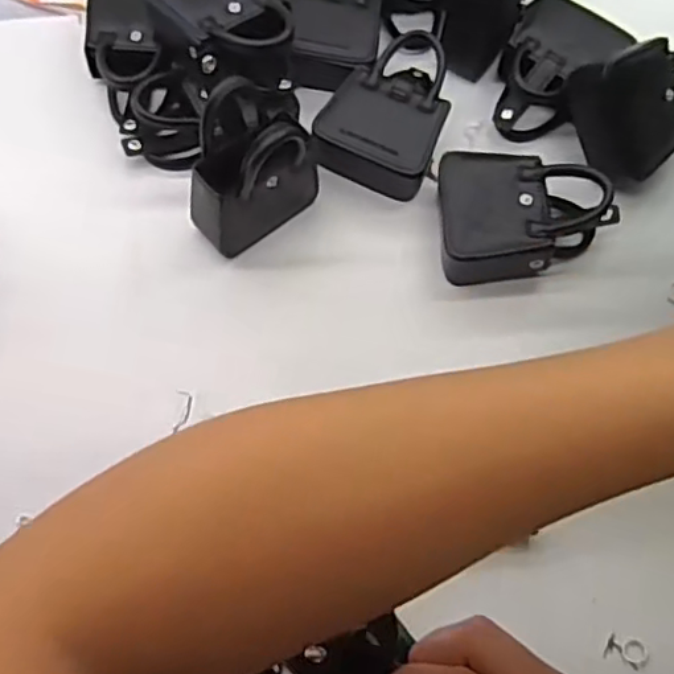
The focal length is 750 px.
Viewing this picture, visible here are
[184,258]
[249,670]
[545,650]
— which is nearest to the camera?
[249,670]

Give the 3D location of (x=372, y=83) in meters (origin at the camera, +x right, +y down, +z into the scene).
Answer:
(0.022, -0.162, 0.479)

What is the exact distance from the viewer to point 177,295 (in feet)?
1.50

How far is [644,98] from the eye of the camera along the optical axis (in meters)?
0.47

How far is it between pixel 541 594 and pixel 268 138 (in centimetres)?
27.9

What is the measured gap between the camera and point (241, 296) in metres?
0.46

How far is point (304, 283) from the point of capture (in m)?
0.46

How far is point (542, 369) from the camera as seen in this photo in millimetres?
221

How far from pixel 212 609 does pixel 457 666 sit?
0.12m

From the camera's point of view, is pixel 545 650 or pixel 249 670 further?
pixel 545 650

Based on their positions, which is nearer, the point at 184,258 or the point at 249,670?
the point at 249,670

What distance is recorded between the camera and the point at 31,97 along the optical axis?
1.633 ft

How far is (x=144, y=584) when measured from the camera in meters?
0.19

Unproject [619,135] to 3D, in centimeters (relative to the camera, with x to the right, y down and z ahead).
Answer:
(17.7, -12.7, 47.7)

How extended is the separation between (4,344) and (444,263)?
10.56 inches

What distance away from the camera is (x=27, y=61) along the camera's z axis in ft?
1.66

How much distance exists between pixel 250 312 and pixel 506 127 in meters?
0.21

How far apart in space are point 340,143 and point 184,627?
0.34m

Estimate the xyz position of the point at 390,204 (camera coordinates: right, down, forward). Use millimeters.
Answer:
(34, -86, 485)

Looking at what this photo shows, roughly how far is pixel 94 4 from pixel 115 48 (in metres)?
0.04

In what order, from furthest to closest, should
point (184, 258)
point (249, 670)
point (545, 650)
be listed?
point (184, 258) → point (545, 650) → point (249, 670)

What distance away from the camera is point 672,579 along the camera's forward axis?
0.41 m
